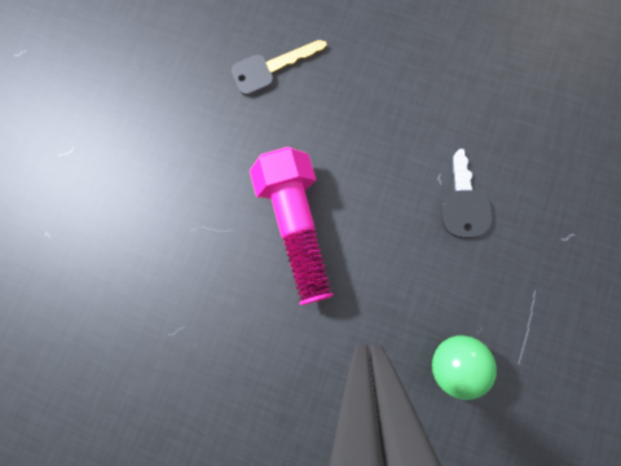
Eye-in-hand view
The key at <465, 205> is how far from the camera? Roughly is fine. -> 20 cm
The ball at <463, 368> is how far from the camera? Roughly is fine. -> 17 cm
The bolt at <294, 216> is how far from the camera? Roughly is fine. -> 19 cm
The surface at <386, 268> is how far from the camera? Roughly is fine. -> 21 cm
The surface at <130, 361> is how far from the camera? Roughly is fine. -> 21 cm
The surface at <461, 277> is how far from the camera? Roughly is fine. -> 20 cm
